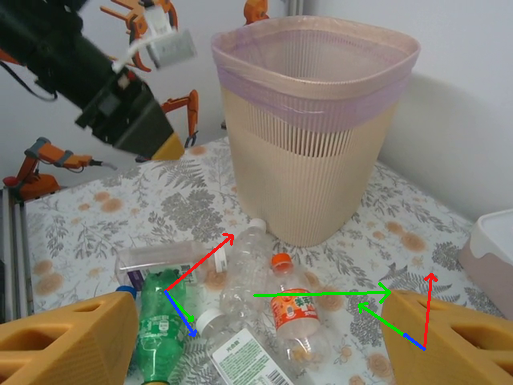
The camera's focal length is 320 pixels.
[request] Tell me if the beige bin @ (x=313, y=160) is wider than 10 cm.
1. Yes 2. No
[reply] 1
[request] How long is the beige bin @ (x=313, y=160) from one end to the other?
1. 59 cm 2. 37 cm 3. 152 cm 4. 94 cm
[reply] 2
